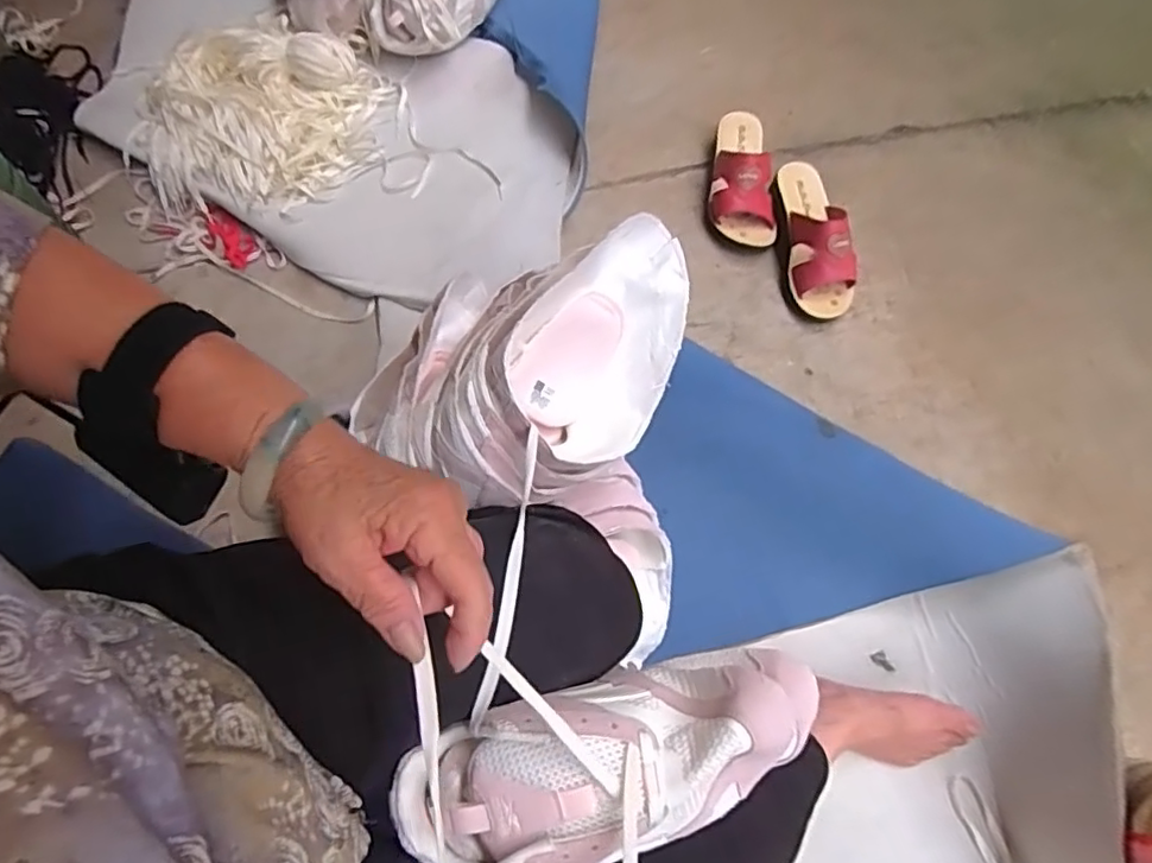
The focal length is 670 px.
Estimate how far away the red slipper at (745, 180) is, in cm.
94.1
